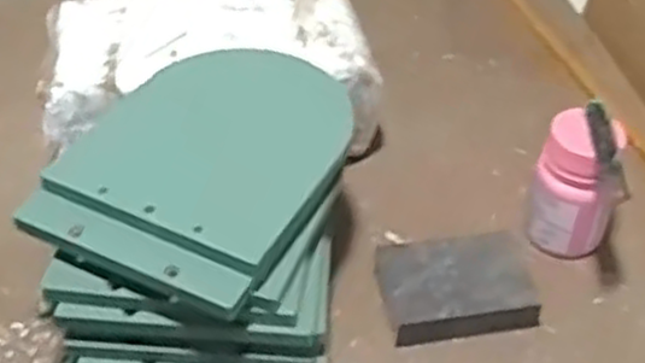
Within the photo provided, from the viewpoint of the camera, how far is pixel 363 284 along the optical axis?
0.632 metres

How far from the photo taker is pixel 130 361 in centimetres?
53.9

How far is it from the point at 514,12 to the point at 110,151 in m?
0.498

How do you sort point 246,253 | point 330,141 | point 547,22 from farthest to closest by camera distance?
point 547,22
point 330,141
point 246,253

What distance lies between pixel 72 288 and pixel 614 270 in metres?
0.375

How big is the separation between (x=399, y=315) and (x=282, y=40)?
221mm

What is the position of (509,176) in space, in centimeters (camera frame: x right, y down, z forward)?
(15.1, -0.4, 71.9)

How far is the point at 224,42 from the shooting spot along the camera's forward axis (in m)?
0.654

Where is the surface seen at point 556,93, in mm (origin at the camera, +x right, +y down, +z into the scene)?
(211, -79, 801)

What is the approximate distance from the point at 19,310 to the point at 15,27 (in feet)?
1.139

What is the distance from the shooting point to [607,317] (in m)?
0.618

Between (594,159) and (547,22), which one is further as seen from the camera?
(547,22)

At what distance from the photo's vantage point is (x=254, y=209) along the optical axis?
1.680 feet

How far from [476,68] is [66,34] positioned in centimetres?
37.3

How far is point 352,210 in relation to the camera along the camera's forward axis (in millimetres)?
683

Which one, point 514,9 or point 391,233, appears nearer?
point 391,233

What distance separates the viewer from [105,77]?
63.2 cm

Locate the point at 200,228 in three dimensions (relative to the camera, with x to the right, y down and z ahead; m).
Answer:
(-0.068, 0.026, 0.504)

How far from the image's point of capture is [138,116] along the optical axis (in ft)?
1.919

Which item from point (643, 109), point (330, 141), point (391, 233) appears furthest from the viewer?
point (643, 109)

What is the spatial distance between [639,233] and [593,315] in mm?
93

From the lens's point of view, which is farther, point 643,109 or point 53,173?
point 643,109

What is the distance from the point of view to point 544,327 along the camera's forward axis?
0.607 m
